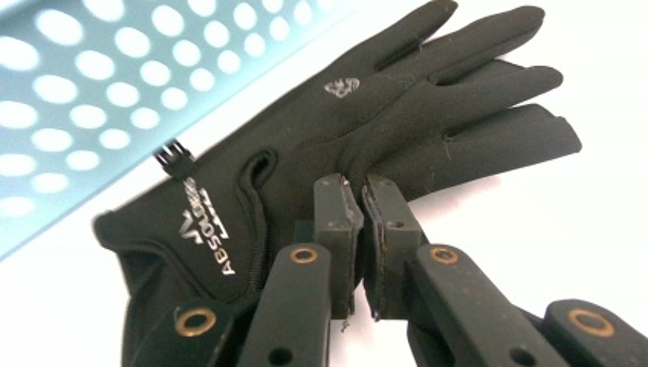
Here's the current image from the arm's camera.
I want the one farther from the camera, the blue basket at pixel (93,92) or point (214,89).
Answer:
point (214,89)
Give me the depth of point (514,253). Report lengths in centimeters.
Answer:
12.3
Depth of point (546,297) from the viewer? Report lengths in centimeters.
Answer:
11.6
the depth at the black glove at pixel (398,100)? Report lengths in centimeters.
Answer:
12.3
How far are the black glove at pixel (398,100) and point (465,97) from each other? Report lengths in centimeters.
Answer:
2.3
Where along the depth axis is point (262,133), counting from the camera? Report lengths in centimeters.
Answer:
12.5
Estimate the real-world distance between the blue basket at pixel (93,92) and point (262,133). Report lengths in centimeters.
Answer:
6.3
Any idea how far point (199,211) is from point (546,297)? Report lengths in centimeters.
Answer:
12.3
